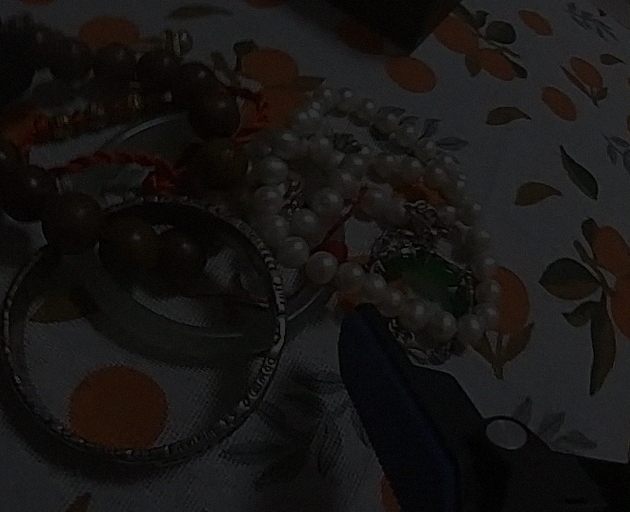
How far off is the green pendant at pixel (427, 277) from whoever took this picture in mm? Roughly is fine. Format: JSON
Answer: {"estimate_mm": 161}
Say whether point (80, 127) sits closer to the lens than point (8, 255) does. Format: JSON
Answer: {"estimate": false}
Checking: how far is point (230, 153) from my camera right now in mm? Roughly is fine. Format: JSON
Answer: {"estimate_mm": 144}
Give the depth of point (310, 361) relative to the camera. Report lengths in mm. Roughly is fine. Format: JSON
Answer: {"estimate_mm": 141}
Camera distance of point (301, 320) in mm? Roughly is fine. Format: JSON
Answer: {"estimate_mm": 147}
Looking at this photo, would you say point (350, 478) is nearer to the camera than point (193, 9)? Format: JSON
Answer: {"estimate": true}
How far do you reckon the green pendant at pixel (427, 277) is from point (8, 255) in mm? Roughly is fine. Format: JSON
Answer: {"estimate_mm": 110}
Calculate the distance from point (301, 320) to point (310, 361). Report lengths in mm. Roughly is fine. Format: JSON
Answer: {"estimate_mm": 11}
